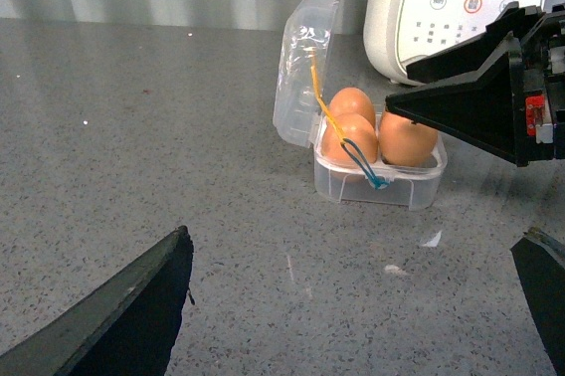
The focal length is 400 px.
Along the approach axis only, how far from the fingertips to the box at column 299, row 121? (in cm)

18.5 centimeters

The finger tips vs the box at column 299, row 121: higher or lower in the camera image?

lower

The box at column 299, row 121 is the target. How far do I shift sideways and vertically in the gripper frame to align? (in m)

left 0.022 meters, then down 0.052 meters

